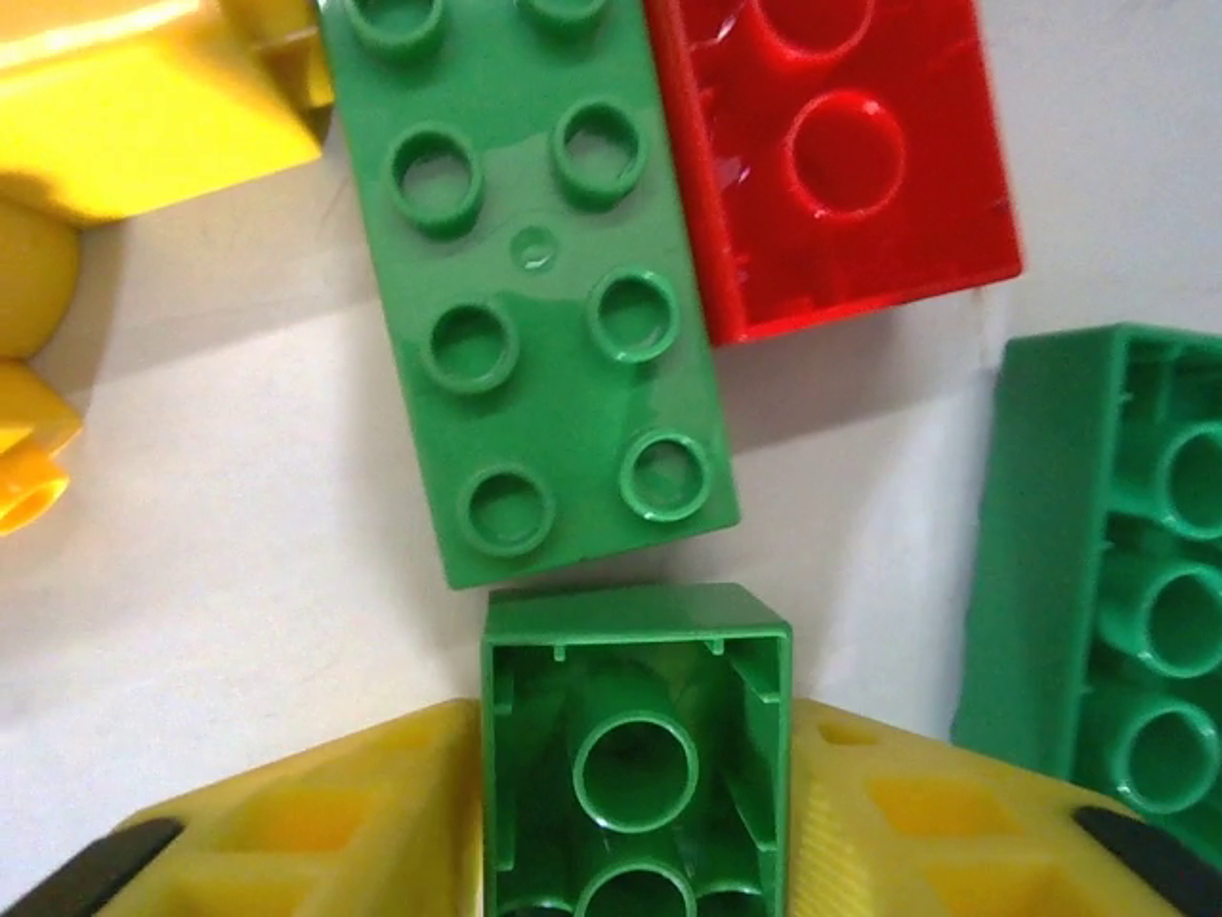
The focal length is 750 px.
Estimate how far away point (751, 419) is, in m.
0.098
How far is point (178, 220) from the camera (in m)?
0.087
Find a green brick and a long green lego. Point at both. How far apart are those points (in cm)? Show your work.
Green brick: pixel (1093, 673), depth ≈ 8.7 cm
Long green lego: pixel (506, 128), depth ≈ 7.1 cm
Gap in the image plane ≈ 8.7 cm
Depth gap = 8.7 - 7.1 = 1.6 cm
Total distance = √(gap in the image plane² + depth gap²) = √(8.7² + 1.6²) = 8.8 cm
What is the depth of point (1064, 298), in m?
0.103
